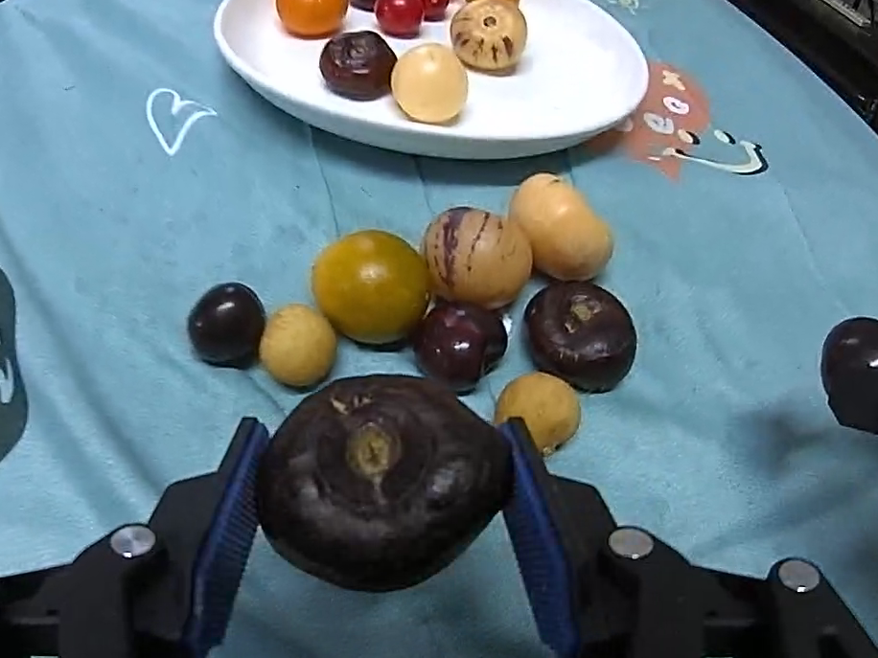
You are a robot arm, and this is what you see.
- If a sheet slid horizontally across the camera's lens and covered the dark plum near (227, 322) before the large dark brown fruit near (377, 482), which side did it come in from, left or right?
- left
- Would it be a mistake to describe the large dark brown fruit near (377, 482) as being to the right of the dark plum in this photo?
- no
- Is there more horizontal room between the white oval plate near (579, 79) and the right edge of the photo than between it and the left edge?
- no
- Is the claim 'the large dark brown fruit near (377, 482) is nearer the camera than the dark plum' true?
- yes
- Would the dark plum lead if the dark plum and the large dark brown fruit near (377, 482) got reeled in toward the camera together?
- no
